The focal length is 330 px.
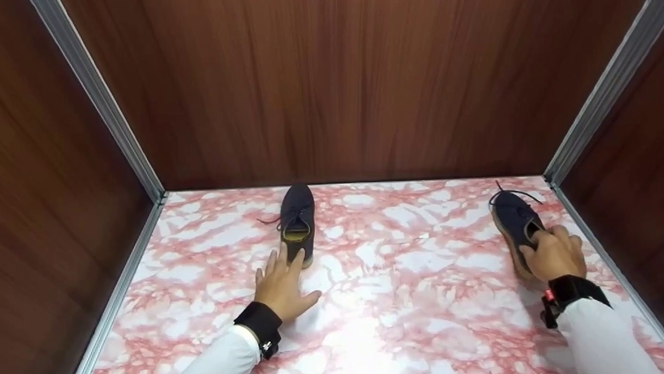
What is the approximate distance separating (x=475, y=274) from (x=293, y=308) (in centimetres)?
42.7

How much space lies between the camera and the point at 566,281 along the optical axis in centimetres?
57.1

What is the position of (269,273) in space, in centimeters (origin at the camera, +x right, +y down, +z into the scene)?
(-12.8, 17.6, 65.7)

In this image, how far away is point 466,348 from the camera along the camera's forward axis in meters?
0.656

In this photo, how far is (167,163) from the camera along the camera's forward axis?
3.128 feet

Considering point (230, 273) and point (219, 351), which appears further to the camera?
point (230, 273)

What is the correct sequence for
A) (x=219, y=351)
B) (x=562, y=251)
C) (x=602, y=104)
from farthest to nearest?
(x=602, y=104), (x=562, y=251), (x=219, y=351)

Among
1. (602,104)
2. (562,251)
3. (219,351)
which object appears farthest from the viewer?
(602,104)

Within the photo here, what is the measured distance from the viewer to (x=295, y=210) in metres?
0.815

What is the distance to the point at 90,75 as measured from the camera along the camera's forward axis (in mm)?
694

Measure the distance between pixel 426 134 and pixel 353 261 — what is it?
39.9 centimetres

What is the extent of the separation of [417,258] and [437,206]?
183mm

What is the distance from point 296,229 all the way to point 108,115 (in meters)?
0.547

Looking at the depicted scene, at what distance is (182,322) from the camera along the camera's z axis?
68.9 cm

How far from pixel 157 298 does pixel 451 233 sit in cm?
72.5

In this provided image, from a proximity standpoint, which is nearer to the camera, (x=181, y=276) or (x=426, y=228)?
(x=181, y=276)

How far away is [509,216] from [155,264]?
2.873 ft

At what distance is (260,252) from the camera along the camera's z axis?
817 mm

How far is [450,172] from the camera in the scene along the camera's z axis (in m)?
1.008

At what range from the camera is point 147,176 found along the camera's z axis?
929mm

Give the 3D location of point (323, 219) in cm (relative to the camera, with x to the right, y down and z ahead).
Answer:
(-2.5, 8.6, 88.3)

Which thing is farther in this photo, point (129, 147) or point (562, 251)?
point (129, 147)

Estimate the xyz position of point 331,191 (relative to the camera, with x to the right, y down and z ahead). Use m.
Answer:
(-0.003, 0.012, 0.957)
